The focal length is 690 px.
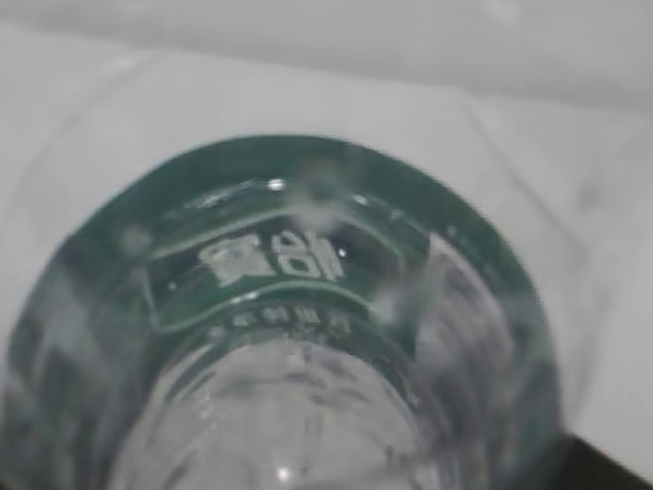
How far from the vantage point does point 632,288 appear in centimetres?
26.1

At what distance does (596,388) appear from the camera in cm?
22.3

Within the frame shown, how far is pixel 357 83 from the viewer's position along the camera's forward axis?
37.2 centimetres

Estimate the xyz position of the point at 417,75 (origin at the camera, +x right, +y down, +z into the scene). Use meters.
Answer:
(0.050, -0.094, 0.381)

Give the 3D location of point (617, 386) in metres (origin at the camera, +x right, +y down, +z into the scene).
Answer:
(0.090, 0.044, 0.224)

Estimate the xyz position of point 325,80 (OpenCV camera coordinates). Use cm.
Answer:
(-0.1, -8.9, 37.1)

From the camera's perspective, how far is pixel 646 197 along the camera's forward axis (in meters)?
0.308

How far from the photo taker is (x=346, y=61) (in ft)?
1.252

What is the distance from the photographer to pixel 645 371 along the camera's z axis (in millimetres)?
230

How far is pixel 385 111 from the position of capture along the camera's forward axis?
13.91 inches

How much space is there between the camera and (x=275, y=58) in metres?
0.383

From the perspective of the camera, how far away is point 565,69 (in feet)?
1.226
